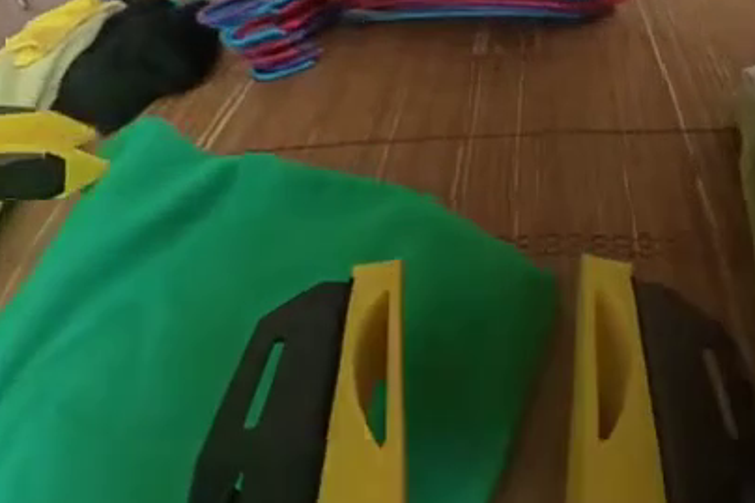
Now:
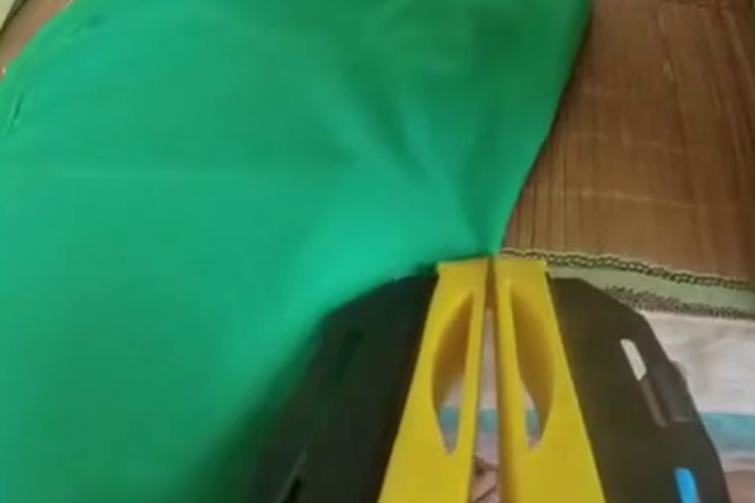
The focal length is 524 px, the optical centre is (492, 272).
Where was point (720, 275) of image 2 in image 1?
out of view
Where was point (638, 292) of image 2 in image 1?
out of view
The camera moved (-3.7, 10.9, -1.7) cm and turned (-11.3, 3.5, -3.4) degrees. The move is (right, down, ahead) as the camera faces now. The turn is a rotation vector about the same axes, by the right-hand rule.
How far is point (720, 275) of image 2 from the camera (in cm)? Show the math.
In image 1: out of view, so can't triangulate
Depth ≈ 20.9 cm
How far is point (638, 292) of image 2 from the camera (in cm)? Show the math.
In image 1: out of view, so can't triangulate
Depth ≈ 20.5 cm
